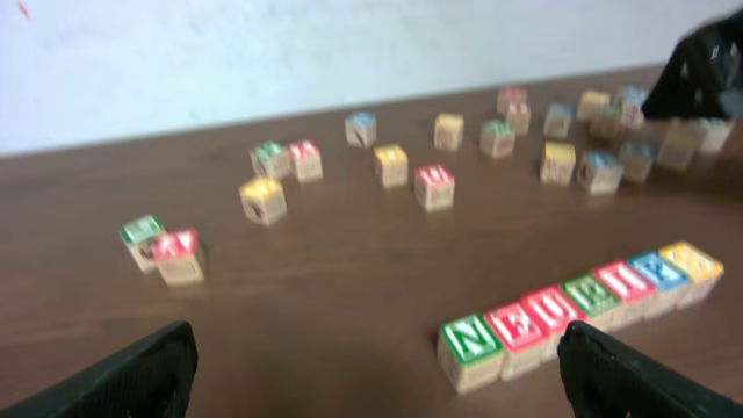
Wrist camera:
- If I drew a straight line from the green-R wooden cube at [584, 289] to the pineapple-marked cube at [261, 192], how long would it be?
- ~27.8 cm
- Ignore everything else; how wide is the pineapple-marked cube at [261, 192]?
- ~4.0 cm
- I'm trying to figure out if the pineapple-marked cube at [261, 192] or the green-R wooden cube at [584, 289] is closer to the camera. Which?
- the green-R wooden cube
